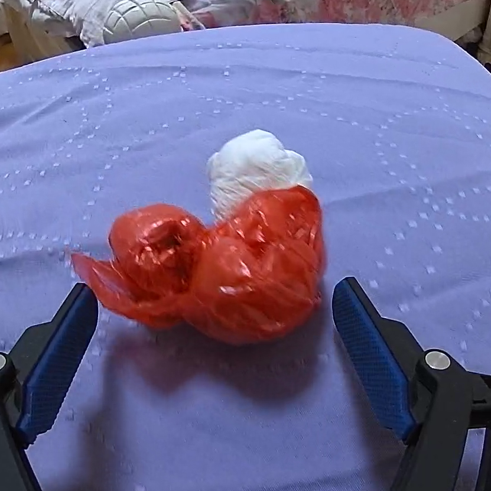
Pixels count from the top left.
Is the red bag located at column 243, row 280 less than 3 in wide? Yes
in the photo, does the red bag located at column 243, row 280 have to go down or up to get to the purple cover located at column 187, row 448? Down
